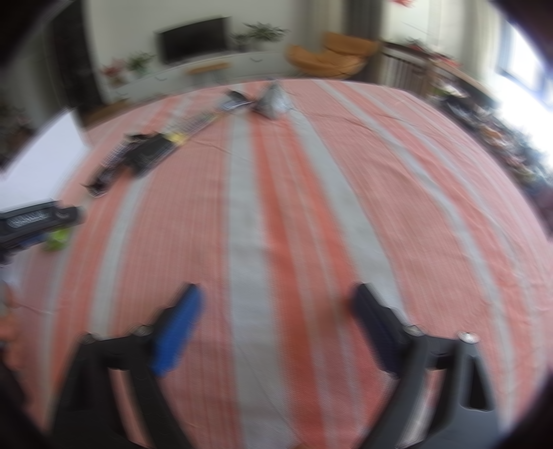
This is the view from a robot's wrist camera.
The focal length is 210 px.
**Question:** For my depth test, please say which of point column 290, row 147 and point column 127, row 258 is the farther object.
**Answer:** point column 290, row 147

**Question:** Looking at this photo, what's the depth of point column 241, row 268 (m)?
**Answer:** 0.131

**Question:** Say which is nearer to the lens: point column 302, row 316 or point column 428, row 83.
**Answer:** point column 302, row 316

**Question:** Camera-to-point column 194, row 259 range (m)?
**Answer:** 0.136

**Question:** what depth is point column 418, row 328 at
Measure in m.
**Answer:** 0.064

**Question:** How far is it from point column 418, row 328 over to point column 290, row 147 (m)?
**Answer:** 0.200

